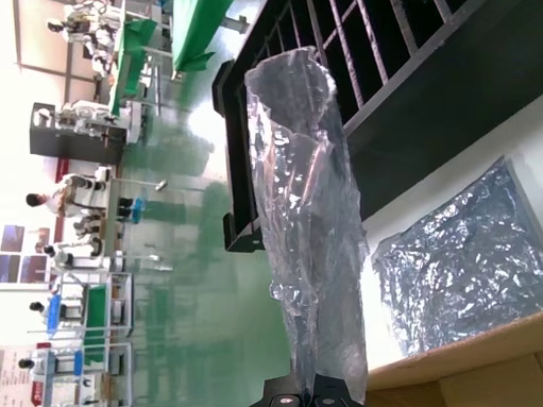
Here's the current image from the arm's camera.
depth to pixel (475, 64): 345 millimetres
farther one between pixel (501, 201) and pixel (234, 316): pixel (234, 316)
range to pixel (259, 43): 670 millimetres
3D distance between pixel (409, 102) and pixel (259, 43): 367 millimetres
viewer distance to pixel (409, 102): 374 millimetres
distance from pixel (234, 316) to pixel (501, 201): 2908 millimetres
